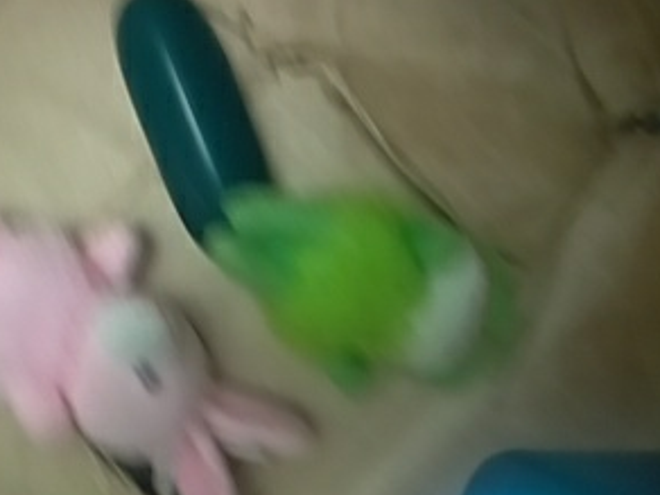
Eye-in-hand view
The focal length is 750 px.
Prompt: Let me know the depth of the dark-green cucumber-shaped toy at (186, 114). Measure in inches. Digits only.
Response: 7.0

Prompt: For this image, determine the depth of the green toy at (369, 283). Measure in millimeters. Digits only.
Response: 173

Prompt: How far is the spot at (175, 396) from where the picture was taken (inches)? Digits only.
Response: 6.6

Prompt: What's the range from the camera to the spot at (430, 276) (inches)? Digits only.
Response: 7.0

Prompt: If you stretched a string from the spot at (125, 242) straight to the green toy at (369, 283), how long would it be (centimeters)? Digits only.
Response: 5.8

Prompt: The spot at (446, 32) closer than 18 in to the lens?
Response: yep

